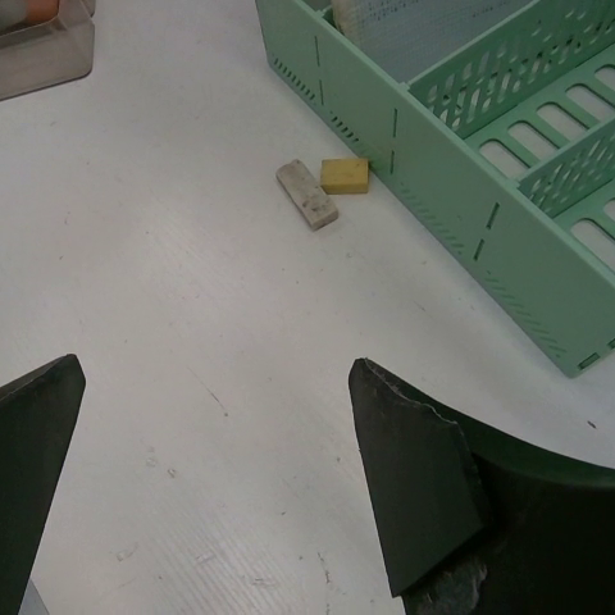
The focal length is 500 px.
Report the depth value at the speckled whitish eraser located at column 310, row 199. No need to be exact.
Answer:
34 cm
how wide would u say the small yellow block is
No need to be exact.
Answer:
3 cm
the depth at the small yellow block? No need to be exact.
Answer:
34 cm
Taking depth into account, what's the distance between the speckled whitish eraser located at column 310, row 199 and the small yellow block located at column 345, row 176? No need to be exact.
Answer:
3 cm
